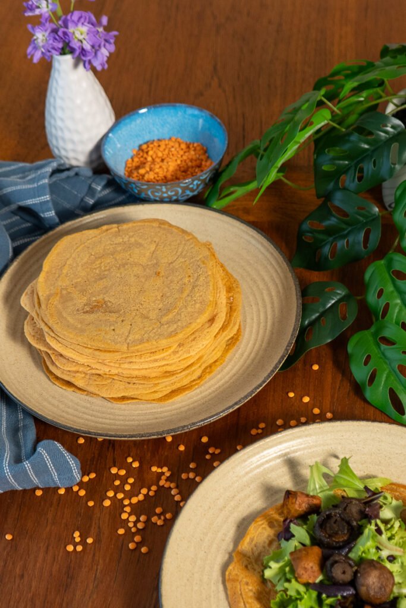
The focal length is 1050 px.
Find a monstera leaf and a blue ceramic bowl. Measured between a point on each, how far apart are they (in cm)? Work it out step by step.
Monstera leaf: pixel (289, 135), depth ≈ 97.7 cm
Blue ceramic bowl: pixel (163, 130), depth ≈ 115.4 cm
Gap across the image ≈ 12.8 cm
Depth gap = 115.4 - 97.7 = 17.7 cm
Straight-line distance = √(gap across the image² + depth gap²) = √(12.8² + 17.7²) = 21.8 cm
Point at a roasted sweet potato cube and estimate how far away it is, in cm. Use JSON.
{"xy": [307, 563], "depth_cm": 79.1}
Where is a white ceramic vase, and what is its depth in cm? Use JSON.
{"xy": [75, 113], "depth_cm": 111.3}
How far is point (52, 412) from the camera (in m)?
0.92
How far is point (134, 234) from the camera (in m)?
1.00
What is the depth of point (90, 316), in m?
0.93
